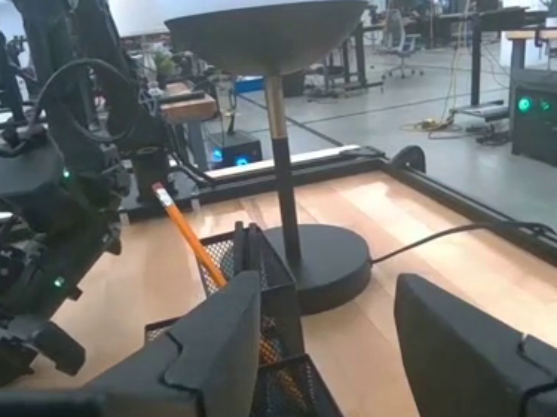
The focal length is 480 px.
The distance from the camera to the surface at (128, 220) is 0.744 m.
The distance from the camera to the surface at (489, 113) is 3.730 m.
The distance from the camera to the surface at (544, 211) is 2.557 m.
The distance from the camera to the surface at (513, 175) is 3.122 m.
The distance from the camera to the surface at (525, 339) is 0.072 m.
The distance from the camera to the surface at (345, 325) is 0.423 m.
